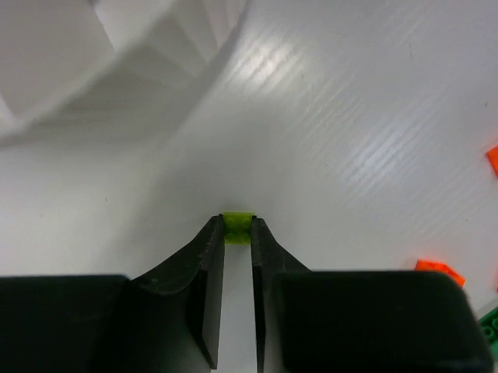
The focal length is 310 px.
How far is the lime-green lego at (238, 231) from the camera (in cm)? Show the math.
Real span ≈ 1.5 cm
Edges: (238, 212), (238, 243)
Span in pixels = 243 − 212 = 31 px
Distance = focal length × real span ÷ span in pixels = 310 × 1.5 ÷ 31 = 15.0 cm
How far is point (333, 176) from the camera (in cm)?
14.7
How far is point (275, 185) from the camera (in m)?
0.15
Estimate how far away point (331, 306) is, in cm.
3.1
